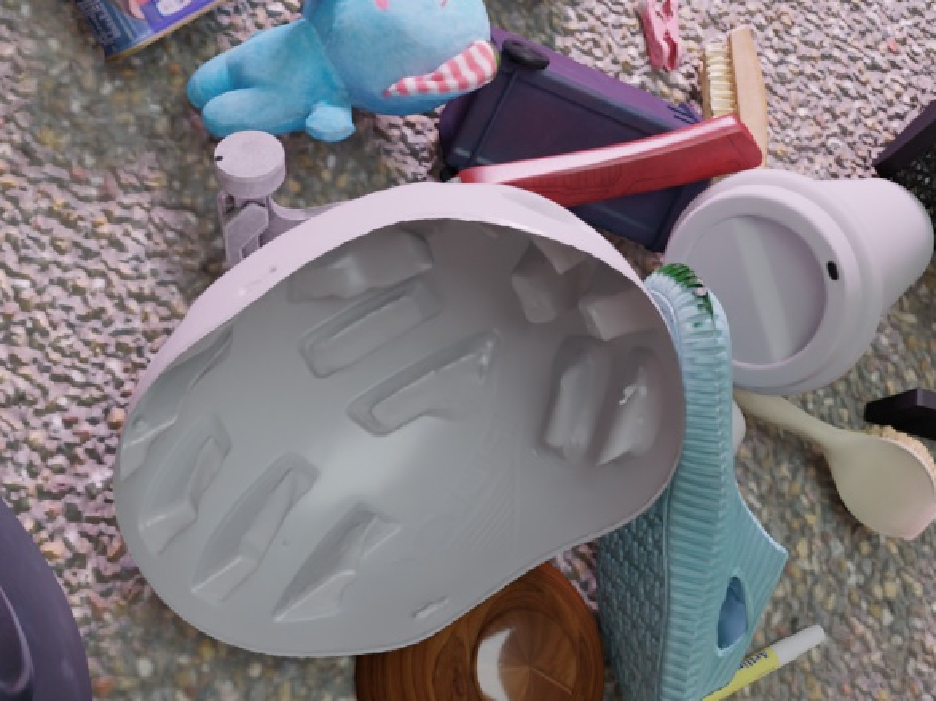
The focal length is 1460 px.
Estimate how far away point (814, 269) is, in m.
0.85
